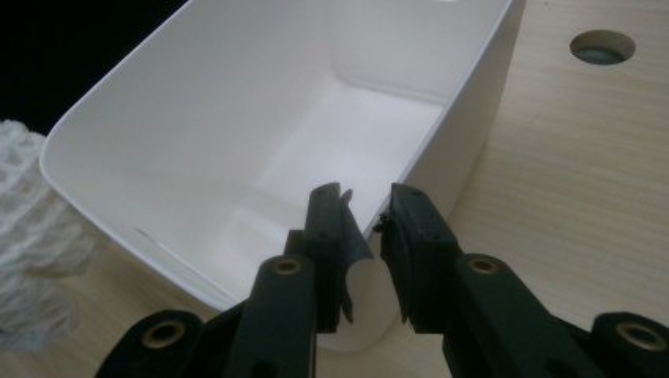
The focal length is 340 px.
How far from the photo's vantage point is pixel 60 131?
196mm

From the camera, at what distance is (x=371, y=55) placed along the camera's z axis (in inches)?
12.34

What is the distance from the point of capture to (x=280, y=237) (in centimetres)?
27.5

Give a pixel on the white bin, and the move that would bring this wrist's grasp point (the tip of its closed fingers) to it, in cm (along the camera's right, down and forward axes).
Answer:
(261, 118), offset (-7.3, -6.9, 19.1)

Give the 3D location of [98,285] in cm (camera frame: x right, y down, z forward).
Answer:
(-20.5, 8.5, 29.7)

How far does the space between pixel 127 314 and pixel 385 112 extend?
28.0cm

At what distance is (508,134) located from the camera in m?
0.284

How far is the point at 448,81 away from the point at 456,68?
1.3 cm

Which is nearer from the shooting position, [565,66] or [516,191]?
[516,191]

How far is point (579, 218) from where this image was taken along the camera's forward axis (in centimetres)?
23.7

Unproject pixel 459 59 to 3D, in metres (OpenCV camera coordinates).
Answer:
(0.102, -0.105, 0.276)

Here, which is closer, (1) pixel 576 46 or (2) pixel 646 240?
(2) pixel 646 240

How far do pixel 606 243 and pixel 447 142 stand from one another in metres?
0.150

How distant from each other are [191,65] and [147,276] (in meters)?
0.179

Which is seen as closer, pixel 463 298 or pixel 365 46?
pixel 463 298

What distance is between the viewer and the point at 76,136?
20.2cm

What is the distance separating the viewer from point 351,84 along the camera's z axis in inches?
13.53

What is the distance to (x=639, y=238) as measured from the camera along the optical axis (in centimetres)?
22.2
